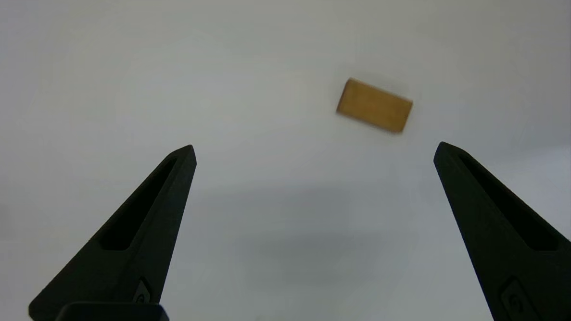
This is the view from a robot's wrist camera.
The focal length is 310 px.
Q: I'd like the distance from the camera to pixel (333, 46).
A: It's roughly 325 mm from the lens.
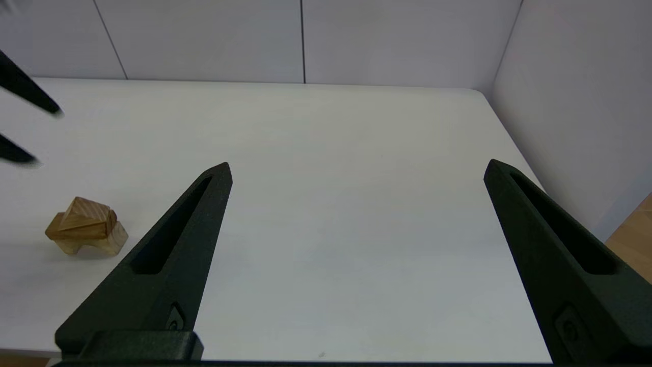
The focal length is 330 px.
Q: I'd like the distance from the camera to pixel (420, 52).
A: It's roughly 648 mm from the lens.
